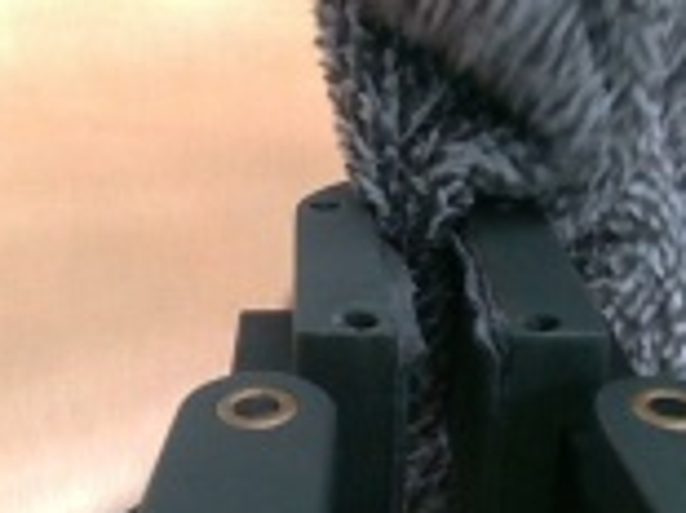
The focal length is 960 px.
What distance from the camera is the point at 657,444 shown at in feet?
0.234

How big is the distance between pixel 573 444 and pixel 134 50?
0.254 meters

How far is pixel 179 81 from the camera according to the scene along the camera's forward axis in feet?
1.005

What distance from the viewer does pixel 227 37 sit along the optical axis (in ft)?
1.097

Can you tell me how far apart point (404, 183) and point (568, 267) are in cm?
2.3

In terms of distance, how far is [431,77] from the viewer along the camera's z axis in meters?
0.108

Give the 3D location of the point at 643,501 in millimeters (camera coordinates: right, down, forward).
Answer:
(21, 17, 65)

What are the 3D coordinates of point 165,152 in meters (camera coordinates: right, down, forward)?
(-0.052, -0.031, 0.283)

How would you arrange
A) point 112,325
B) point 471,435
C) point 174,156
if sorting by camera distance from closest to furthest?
point 471,435 < point 112,325 < point 174,156

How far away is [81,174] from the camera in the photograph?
263mm

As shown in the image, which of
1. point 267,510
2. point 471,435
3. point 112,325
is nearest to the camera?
point 267,510

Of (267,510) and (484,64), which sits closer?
(267,510)

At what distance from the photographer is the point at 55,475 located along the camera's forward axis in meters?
0.204

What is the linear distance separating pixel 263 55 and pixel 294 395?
27.2 cm

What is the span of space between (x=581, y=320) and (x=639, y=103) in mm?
47

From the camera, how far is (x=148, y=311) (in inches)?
9.55

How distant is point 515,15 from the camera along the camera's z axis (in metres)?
0.102

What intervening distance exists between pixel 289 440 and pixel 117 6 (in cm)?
27.2

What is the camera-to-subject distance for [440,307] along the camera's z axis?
0.342 ft

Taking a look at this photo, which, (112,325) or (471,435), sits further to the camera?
(112,325)

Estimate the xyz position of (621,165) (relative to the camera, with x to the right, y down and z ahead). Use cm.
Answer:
(3.5, -1.1, 12.0)

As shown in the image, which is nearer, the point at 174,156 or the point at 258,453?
the point at 258,453

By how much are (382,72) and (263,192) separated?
0.186 meters
